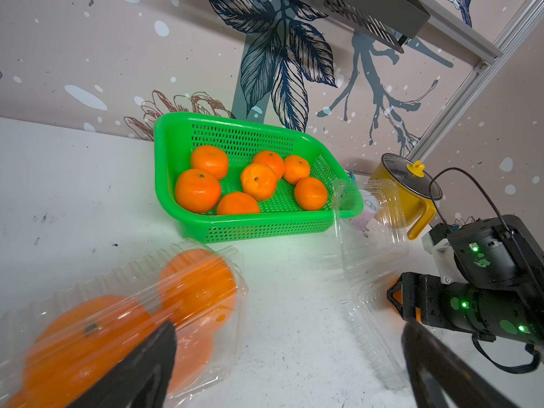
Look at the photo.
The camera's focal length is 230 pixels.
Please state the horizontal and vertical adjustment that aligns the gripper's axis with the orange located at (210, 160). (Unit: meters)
The in-plane displacement from the gripper axis to the orange located at (210, 160) amounts to 0.148 m to the left and 0.049 m down.

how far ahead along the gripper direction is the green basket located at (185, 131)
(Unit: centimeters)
In the gripper's forward direction, the gap from the tips to the green basket located at (185, 131) measures 40.1 cm.

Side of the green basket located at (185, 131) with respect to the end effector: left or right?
To reach the green basket located at (185, 131), the hand has to go left.

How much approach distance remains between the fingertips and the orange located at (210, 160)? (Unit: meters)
The forward offset of the orange located at (210, 160) from the gripper's fingertips along the tool axis is 0.365 m.

